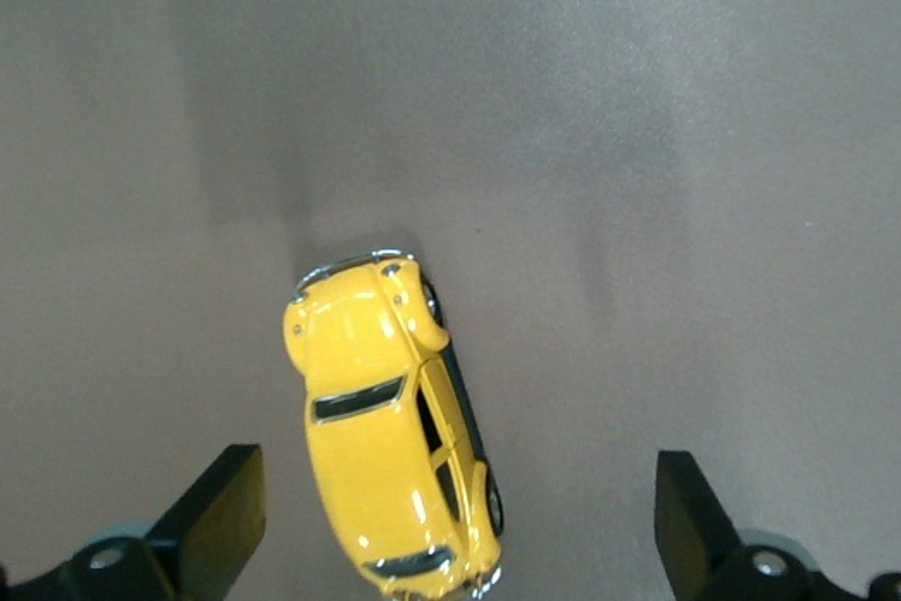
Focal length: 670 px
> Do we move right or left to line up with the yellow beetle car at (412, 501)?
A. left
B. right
A
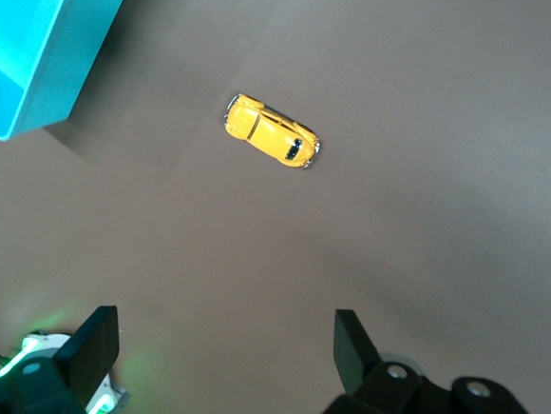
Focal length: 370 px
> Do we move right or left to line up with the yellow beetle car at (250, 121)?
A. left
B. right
B
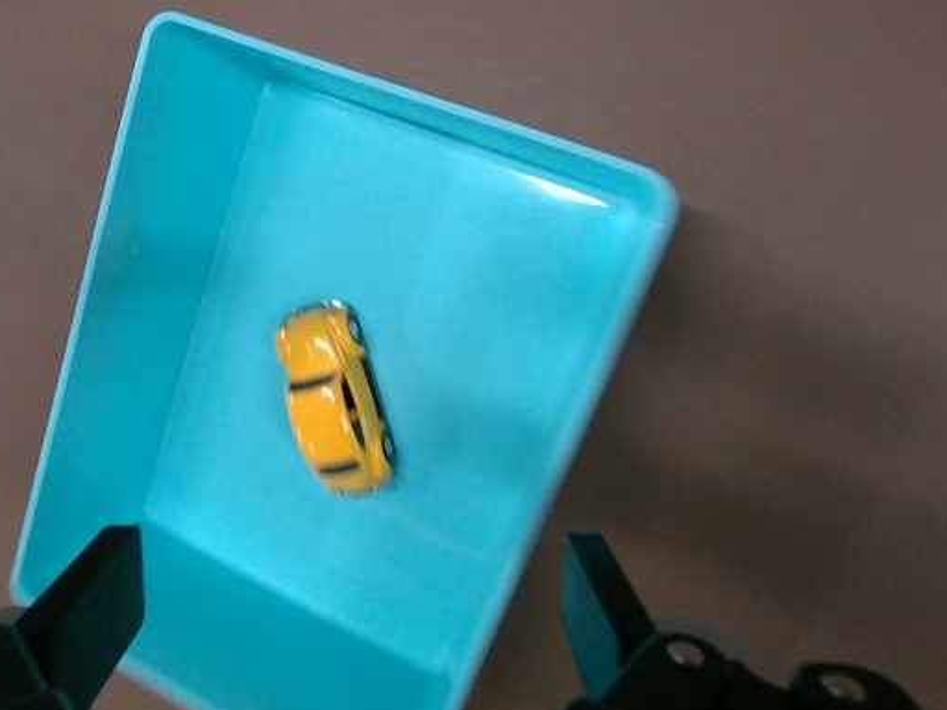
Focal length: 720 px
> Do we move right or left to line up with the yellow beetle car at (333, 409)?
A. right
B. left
B
